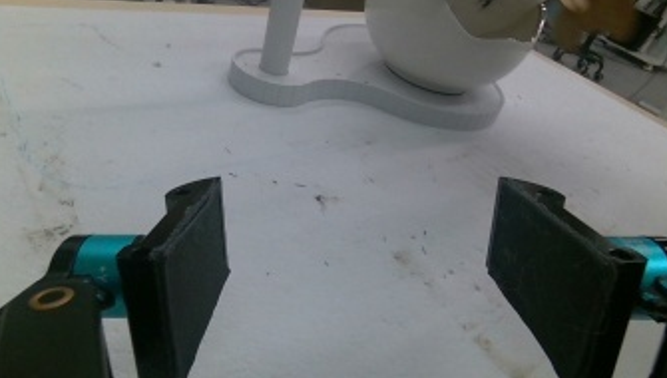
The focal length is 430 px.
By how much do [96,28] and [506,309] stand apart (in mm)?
324

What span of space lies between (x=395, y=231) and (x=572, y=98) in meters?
0.384

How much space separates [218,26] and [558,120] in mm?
333

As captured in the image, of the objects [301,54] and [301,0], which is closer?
[301,0]

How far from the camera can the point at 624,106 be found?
536 millimetres

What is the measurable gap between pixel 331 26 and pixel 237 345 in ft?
1.107

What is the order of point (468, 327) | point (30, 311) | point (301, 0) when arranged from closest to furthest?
point (30, 311) → point (468, 327) → point (301, 0)

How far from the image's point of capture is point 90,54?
0.911ft

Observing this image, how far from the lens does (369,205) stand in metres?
0.237

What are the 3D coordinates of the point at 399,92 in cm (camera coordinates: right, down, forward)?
(5.0, -7.3, 33.4)

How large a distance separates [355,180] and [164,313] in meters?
0.185

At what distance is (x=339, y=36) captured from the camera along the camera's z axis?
15.75 inches

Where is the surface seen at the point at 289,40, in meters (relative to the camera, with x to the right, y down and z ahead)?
(-0.030, -0.099, 0.291)

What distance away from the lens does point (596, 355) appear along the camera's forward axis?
0.075 meters

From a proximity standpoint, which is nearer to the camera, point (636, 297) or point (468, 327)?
point (636, 297)

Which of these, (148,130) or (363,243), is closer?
(363,243)

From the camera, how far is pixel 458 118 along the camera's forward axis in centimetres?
33.7

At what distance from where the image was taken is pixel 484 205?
27.0cm

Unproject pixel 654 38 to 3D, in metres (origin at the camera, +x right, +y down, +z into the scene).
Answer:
(2.585, -1.212, 3.582)

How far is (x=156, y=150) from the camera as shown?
22.3 cm

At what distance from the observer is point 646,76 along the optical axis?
3.480m

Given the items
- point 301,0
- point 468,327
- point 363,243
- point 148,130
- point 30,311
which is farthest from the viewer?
point 301,0

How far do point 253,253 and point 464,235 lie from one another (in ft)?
0.393
